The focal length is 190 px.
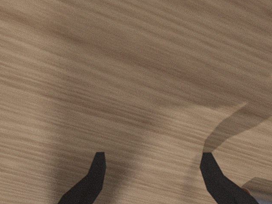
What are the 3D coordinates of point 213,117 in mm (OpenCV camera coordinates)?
(53, 11, 133)

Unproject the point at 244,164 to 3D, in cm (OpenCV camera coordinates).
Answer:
(9.0, 5.2, 16.1)

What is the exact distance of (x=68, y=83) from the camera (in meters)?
0.119

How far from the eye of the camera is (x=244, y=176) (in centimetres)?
16.9

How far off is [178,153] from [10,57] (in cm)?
13.2

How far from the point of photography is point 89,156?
157 millimetres

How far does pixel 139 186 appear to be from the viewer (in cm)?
17.9

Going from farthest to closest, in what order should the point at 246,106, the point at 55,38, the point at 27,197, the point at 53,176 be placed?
the point at 27,197 → the point at 53,176 → the point at 246,106 → the point at 55,38

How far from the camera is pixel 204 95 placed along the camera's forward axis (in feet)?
0.405

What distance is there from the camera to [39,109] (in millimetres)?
131

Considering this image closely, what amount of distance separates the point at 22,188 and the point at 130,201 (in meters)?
0.104

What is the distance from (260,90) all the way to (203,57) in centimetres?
4.5

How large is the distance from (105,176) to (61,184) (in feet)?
0.146

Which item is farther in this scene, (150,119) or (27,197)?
(27,197)

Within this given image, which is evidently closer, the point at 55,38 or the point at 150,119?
the point at 55,38

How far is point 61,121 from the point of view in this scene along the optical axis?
0.137m

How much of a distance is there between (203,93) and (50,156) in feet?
0.421

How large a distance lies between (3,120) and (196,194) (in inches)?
6.97

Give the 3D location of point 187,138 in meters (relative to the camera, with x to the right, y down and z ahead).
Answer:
(0.039, 0.027, 0.144)

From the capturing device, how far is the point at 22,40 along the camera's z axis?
105 mm

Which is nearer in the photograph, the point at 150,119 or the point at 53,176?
the point at 150,119

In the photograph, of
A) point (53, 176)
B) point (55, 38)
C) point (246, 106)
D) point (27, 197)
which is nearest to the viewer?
point (55, 38)

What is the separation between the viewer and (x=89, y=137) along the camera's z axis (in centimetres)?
14.5
